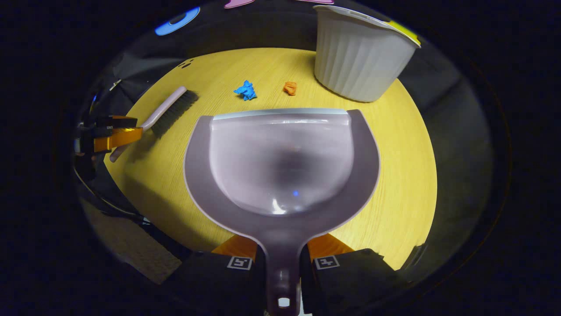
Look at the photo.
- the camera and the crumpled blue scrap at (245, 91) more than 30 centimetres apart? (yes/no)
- No.
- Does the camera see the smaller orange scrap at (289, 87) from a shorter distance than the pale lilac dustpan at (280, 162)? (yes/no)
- No.
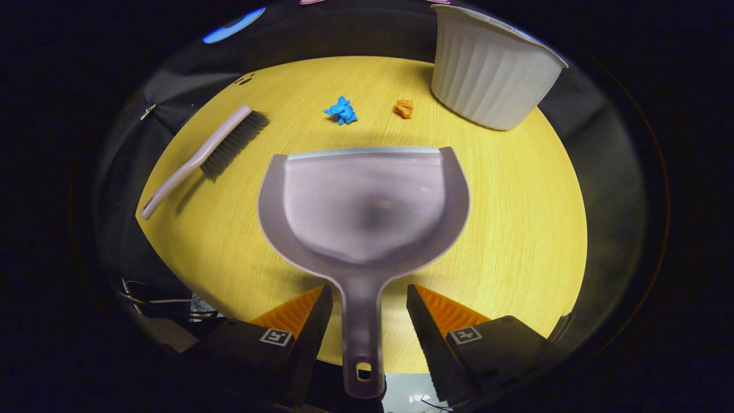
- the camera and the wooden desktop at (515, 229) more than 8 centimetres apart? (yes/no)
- Yes.
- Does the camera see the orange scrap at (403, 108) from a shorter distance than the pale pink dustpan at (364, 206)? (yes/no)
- No.
